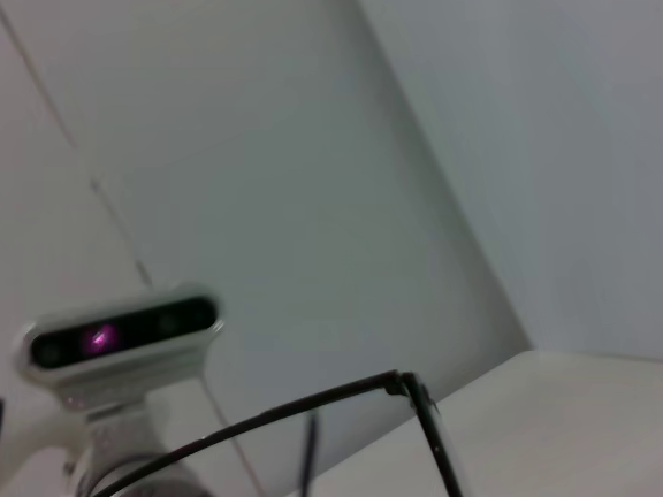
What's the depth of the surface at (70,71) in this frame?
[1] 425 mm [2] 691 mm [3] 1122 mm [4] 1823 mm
[2] 691 mm
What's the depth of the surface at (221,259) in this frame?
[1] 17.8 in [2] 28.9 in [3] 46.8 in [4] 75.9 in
[2] 28.9 in
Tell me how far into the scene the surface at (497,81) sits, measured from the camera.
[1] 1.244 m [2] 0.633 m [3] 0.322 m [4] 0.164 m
[2] 0.633 m
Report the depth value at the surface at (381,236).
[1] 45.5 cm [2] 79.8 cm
[2] 79.8 cm
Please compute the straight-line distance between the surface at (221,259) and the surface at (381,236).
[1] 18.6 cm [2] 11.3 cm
[1] 18.6 cm
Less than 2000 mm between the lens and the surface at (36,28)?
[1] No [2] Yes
[2] Yes
